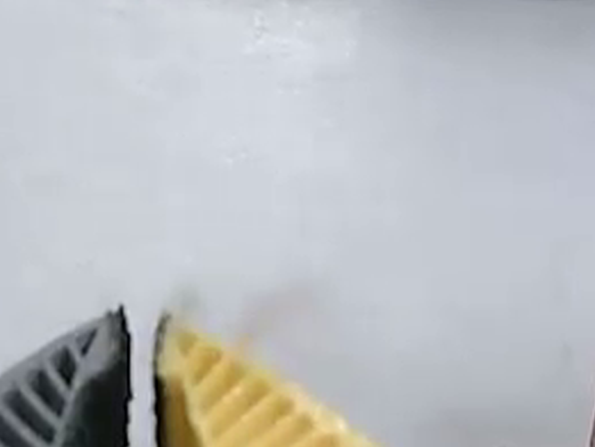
| the surface at (270, 39) camera distance | 12.9 inches. |
| camera range to the surface at (37, 318) | 9.8 inches. |
| depth to the surface at (313, 17) | 13.2 inches. |
